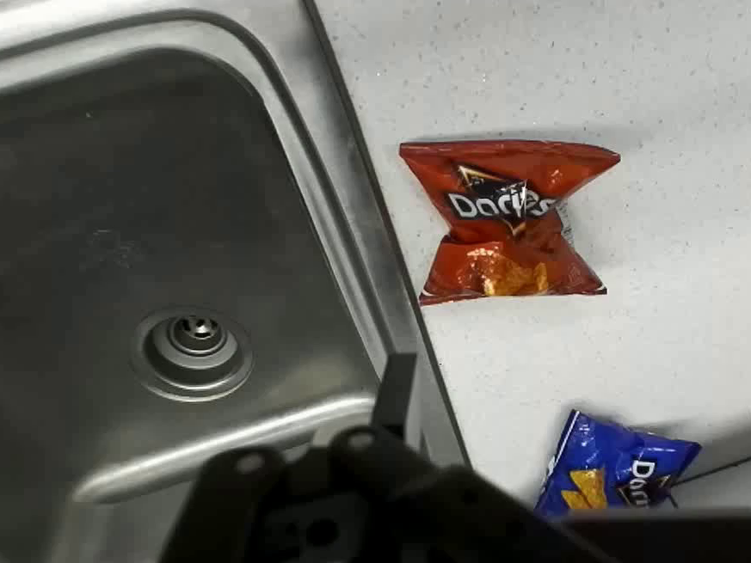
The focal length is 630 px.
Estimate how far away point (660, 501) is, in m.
0.68
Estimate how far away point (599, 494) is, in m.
0.64
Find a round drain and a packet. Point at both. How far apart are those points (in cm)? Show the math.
Round drain: at (191, 351), depth: about 63.5 cm
Packet: at (501, 183), depth: about 38.9 cm
Difference across the image: about 32.2 cm
Depth difference = 63.5 - 38.9 = 24.6 cm
Straight-line distance = sqrt(difference across the image^2 + depth difference^2) = sqrt(32.2^2 + 24.6^2) = 40.5 cm
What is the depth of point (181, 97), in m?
0.43
